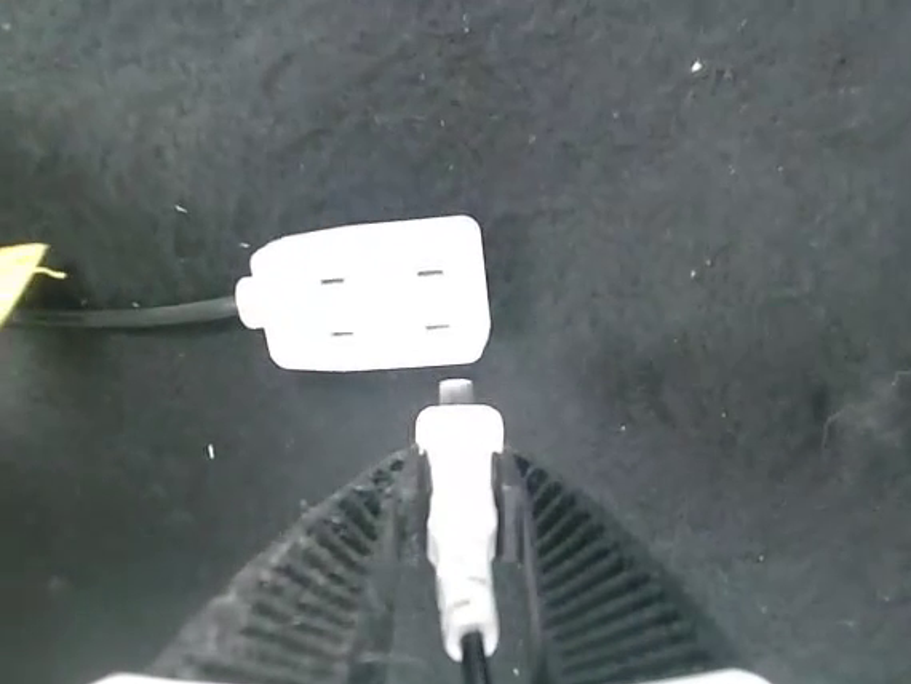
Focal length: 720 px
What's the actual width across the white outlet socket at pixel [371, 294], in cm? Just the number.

3.1

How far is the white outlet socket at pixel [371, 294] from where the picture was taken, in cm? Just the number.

15.7

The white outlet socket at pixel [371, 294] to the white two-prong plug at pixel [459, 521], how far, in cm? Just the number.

5.8

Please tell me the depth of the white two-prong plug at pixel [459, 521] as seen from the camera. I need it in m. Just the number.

0.122

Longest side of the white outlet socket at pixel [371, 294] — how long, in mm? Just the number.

55

